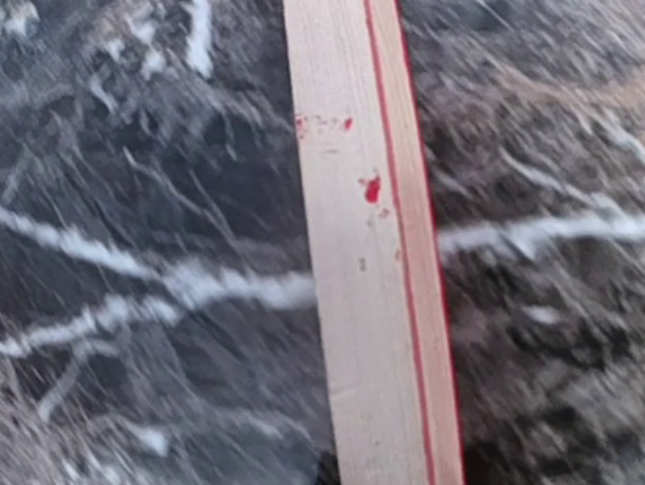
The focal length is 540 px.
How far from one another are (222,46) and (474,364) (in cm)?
9.2

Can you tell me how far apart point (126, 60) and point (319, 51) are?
0.226 ft

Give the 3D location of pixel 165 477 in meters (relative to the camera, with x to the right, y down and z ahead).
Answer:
(-0.039, 0.057, 0.120)

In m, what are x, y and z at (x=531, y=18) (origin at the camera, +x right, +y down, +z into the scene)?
(0.043, -0.048, 0.101)

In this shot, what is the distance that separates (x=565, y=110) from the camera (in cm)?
9.8

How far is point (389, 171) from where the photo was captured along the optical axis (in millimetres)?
85

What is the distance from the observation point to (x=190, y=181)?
0.122 meters

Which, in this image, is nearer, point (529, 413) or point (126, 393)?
point (529, 413)

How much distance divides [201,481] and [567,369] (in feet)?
0.281

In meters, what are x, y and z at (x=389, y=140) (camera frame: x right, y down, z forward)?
(0.011, -0.017, 0.086)

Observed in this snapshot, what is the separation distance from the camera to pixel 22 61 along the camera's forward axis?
14.5 cm

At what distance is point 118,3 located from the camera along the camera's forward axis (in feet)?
0.440

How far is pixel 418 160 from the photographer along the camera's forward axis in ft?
0.321

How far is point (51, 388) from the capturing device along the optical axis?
133 millimetres

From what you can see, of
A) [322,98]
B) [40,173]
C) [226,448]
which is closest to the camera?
[322,98]

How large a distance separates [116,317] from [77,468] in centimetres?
4.6

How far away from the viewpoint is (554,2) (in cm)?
9.9

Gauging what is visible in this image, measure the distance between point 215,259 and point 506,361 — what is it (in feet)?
0.215

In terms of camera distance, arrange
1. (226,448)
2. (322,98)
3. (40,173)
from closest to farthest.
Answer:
(322,98) → (226,448) → (40,173)

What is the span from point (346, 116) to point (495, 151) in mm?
34

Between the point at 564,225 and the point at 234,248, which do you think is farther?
the point at 234,248

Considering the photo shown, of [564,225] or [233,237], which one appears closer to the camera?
[564,225]

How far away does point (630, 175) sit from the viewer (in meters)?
0.093
